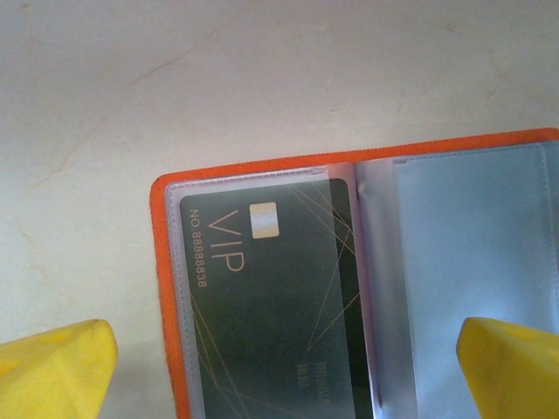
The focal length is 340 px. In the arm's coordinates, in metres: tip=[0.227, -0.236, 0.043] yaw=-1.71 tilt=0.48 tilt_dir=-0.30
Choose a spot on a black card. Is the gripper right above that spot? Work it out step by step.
Black card: at (263, 298)
Going straight down, the gripper lands at: (279, 311)
Gap right in the image ≈ -0.006 m
Gap up in the image ≈ 0.004 m
Image right, in the arm's axes = (cos(yaw), sin(yaw)) = (cos(-1.71), sin(-1.71)) = (-0.139, -0.990)
Image up, in the arm's axes = (-sin(yaw), cos(yaw)) = (0.990, -0.139)
Move = gap right × image right + gap up × image up = -0.006 × (-0.139, -0.990) + 0.004 × (0.990, -0.139) = (0.005, 0.005) m
Target = tip + move = (0.227, -0.236) + (0.005, 0.005) = (0.232, -0.231) m
Length of the move = √(0.005² + 0.005²) = 0.007 m
Lined up (within 0.02 m)? 0.007 < 0.02, so yes
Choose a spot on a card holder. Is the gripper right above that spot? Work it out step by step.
Card holder: at (159, 263)
Going straight down, the gripper lands at: (279, 311)
Gap right in the image ≈ -0.042 m
Gap up in the image ≈ 0.017 m
Image right, in the arm's axes = (cos(yaw), sin(yaw)) = (cos(-1.71), sin(-1.71)) = (-0.139, -0.990)
Image up, in the arm's axes = (-sin(yaw), cos(yaw)) = (0.990, -0.139)
Move = gap right × image right + gap up × image up = -0.042 × (-0.139, -0.990) + 0.017 × (0.990, -0.139) = (0.023, 0.039) m
Target = tip + move = (0.227, -0.236) + (0.023, 0.039) = (0.250, -0.197) m
Length of the move = √(0.023² + 0.039²) = 0.045 m
Lined up (within 0.02 m)? 0.045 ≥ 0.02, so no
